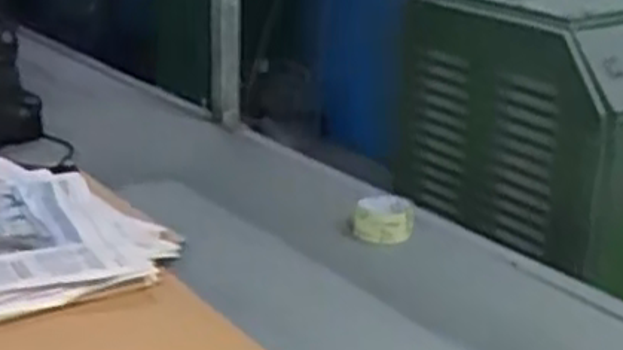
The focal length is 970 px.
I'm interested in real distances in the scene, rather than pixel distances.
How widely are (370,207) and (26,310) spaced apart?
1.761ft

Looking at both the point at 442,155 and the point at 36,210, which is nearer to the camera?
the point at 36,210

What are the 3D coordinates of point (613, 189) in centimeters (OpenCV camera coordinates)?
(44.5, 2.1, 147.3)

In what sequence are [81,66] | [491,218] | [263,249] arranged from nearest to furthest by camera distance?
[263,249]
[491,218]
[81,66]

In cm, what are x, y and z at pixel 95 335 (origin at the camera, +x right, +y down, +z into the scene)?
(-23.2, 17.3, 104.4)

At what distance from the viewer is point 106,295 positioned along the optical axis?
1.130 meters

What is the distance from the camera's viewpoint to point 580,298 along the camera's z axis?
1130 mm

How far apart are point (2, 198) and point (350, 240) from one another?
19.27 inches

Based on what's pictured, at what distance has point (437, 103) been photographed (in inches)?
63.89

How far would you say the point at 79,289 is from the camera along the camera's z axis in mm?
1122

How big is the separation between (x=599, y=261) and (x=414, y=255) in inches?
14.91

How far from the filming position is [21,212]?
132.2 cm

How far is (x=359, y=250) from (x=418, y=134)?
36.0 cm

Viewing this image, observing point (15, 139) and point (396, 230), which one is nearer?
point (396, 230)

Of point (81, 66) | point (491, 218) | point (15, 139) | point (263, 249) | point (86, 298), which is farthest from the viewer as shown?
point (81, 66)

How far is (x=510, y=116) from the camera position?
57.21 inches

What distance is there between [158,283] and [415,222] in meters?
0.439

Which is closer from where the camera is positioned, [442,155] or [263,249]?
[263,249]

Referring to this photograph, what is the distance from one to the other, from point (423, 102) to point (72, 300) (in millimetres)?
712

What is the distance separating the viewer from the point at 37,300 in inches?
42.99

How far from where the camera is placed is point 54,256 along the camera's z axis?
1.204 meters

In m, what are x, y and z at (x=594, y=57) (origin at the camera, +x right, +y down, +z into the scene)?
(0.406, -0.170, 1.425)

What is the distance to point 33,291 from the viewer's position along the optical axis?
1098 millimetres
